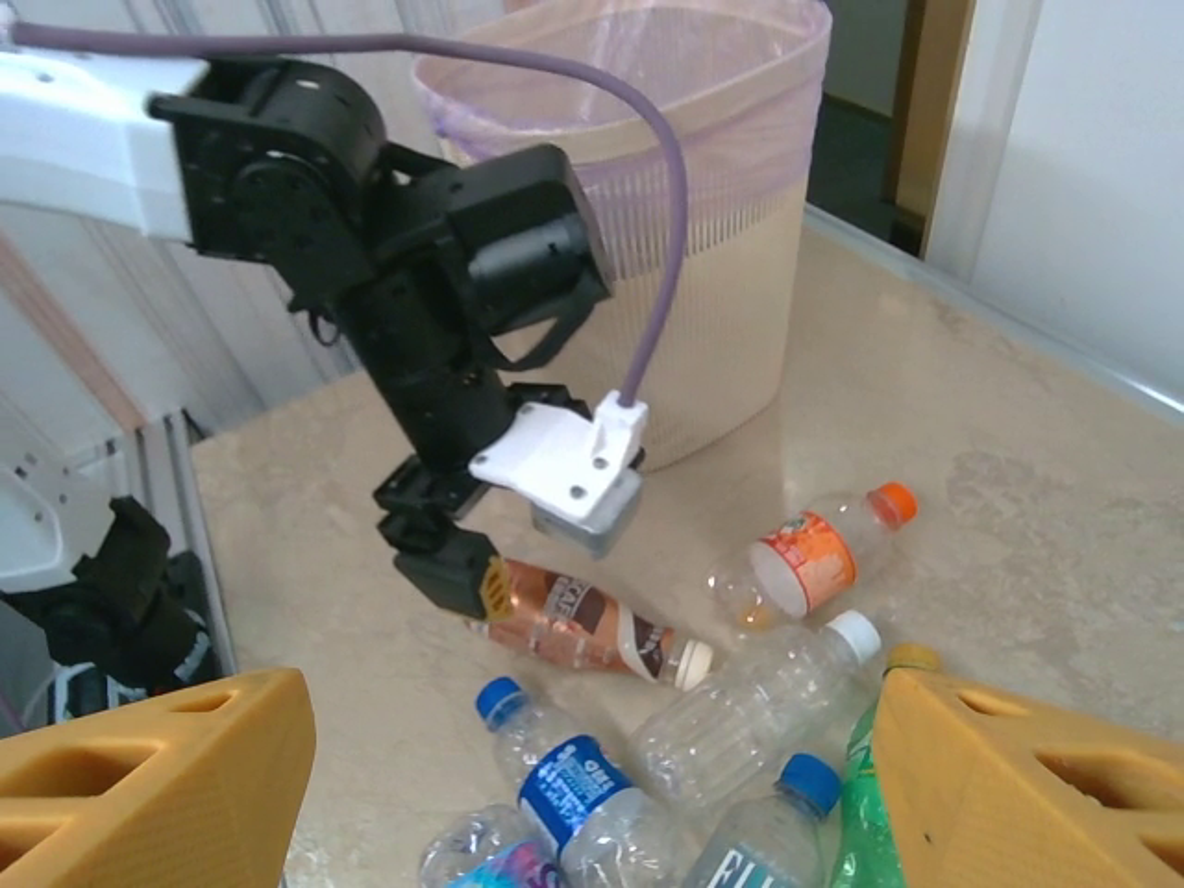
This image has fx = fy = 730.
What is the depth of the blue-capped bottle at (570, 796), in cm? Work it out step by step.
True size ~ 5.0 cm
Opposite edges: (539, 828), (607, 760)
Size in the image = sqrt((607 - 539)**2 + (828 - 760)**2) = 96 px
Depth = focal length * true size / size in the image = 730 * 5.0 / 96 = 38.0 cm
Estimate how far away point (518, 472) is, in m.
0.34
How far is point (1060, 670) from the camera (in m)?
0.45
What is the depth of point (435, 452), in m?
0.36
